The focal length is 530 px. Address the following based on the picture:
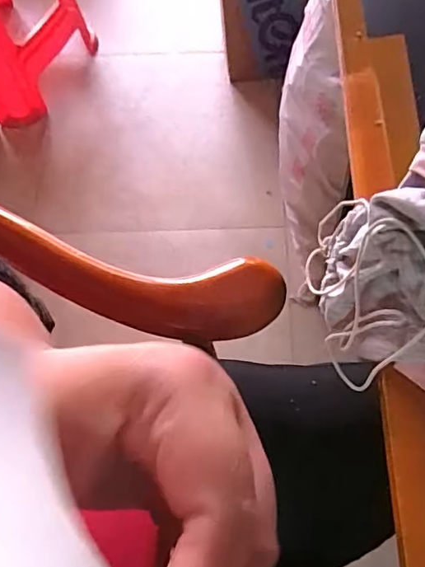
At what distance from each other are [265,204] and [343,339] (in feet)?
3.22

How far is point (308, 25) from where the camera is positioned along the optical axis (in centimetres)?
95.1

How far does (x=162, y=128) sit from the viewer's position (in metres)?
1.45

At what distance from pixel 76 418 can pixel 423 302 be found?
0.20 metres

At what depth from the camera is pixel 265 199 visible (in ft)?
4.15

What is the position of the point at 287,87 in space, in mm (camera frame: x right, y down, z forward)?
(144, -340, 1030)

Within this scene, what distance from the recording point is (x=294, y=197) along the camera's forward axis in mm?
1083

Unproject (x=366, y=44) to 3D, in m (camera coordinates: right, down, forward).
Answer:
(0.115, -0.167, 0.412)

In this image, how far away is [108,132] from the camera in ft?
4.98

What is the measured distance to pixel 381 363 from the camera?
27.6cm

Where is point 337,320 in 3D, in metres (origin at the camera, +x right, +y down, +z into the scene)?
(0.076, 0.024, 0.310)

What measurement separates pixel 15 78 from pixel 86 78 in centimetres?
27.4

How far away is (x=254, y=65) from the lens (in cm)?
143.4

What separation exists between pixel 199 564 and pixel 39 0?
1.80 meters

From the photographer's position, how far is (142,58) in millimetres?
1565

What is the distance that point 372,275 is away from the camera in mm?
293
